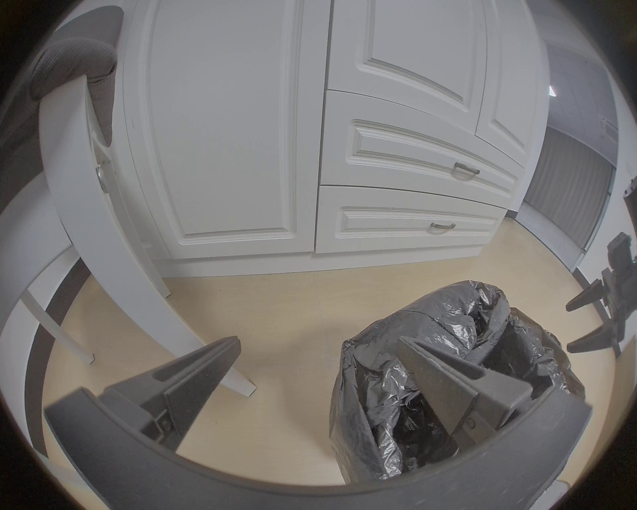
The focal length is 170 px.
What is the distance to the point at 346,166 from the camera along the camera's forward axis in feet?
1.053

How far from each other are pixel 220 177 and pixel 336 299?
1.287ft

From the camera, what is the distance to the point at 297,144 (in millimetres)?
282

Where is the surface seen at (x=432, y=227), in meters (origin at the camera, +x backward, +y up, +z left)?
(-0.451, 0.085, -0.342)

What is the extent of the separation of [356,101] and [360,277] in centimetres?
43.8

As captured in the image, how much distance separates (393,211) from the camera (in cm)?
41.1

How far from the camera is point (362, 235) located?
44.5 centimetres

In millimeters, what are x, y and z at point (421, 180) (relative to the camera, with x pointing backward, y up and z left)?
(-358, 181, -249)

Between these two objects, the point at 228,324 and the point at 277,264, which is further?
the point at 277,264

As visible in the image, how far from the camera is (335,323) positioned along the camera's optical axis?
39.2cm

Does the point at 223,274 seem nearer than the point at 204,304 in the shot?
No

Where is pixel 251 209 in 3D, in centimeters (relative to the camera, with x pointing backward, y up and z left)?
(-34.9, 10.1, 14.4)

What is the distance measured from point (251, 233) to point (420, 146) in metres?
0.434

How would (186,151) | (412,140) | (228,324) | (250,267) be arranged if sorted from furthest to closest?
(250,267) > (228,324) > (412,140) > (186,151)

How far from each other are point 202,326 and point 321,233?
37.3 cm

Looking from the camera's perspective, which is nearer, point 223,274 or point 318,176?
point 318,176

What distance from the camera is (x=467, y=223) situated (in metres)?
0.475

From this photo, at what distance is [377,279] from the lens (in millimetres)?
503

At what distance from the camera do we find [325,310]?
41.7cm

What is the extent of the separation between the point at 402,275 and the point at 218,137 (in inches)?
23.60

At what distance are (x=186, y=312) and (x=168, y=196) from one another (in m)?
0.291

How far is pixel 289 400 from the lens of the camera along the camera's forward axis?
257 mm

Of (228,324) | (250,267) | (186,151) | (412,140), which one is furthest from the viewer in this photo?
(250,267)
